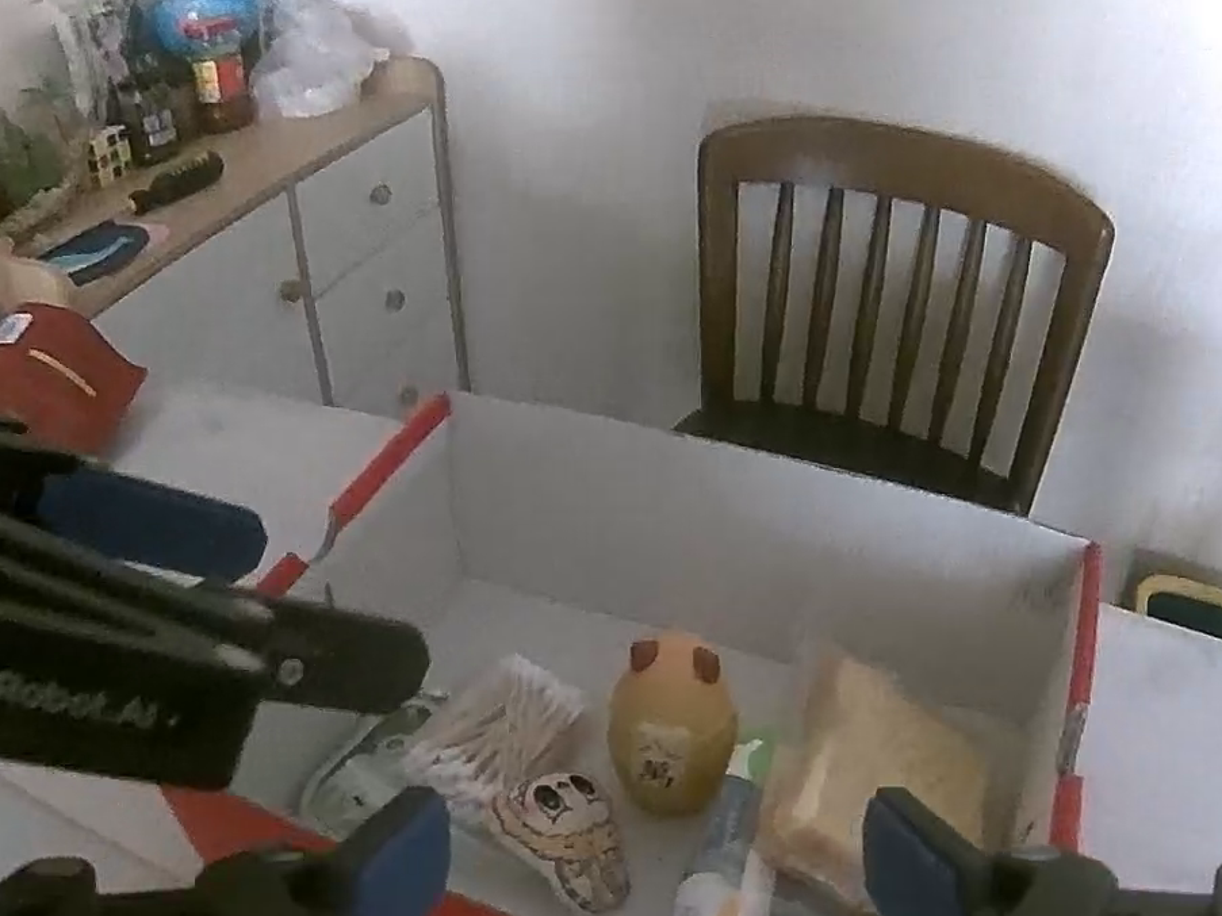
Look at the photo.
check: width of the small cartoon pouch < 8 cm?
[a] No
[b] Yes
b

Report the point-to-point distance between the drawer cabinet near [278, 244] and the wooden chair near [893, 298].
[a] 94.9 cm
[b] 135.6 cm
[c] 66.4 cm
c

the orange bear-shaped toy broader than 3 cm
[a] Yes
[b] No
a

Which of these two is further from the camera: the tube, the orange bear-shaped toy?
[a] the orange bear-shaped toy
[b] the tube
a

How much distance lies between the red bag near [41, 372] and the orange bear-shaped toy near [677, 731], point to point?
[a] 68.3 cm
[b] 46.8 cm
b

